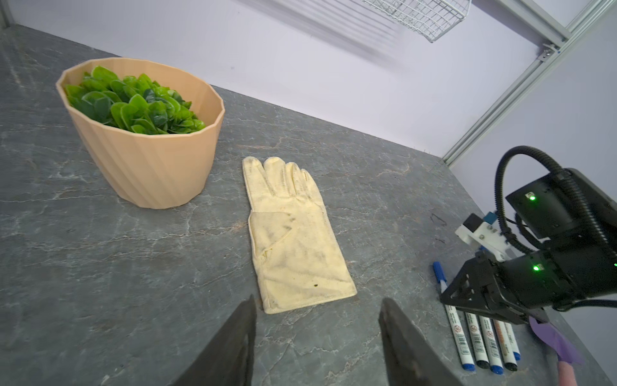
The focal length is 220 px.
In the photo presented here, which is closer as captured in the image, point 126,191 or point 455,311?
point 126,191

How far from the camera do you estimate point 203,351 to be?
7.1 centimetres

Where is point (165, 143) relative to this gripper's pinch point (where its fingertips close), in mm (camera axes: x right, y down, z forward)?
(-134, -90, 104)

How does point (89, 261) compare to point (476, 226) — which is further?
point (476, 226)

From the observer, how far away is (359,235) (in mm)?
383

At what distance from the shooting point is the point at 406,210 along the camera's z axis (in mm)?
491

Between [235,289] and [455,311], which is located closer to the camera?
[235,289]

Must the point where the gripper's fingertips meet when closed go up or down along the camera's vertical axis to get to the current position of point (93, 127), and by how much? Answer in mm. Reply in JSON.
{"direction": "up", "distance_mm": 98}

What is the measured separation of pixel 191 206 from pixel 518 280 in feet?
1.42

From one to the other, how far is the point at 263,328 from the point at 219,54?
522 millimetres

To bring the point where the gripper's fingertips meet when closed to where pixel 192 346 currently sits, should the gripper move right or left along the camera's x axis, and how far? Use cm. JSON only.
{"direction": "left", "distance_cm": 11.4}

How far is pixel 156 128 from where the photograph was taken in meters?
0.20

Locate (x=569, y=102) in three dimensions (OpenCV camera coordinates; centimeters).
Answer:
(67.1, -21.2, 56.5)

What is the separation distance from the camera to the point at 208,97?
276 millimetres

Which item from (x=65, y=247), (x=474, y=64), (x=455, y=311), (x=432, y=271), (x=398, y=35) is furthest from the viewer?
(x=474, y=64)

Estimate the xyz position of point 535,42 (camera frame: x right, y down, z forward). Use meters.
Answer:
(0.606, -0.373, 0.588)

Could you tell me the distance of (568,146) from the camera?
55.4 centimetres

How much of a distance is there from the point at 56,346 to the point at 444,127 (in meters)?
0.92

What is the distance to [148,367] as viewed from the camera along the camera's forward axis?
187 millimetres

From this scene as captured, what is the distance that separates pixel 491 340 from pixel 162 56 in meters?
0.79

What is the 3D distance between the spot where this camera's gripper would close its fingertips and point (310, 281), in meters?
0.20

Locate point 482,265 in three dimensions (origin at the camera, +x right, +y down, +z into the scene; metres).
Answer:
(0.230, 0.096, 0.295)

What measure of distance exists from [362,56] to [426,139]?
1.233 ft

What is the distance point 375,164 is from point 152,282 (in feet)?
1.65

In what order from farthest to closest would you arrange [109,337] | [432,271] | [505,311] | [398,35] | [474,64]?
[474,64]
[398,35]
[432,271]
[505,311]
[109,337]

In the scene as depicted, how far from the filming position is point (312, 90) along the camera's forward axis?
0.58 meters

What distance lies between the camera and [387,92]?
0.62m
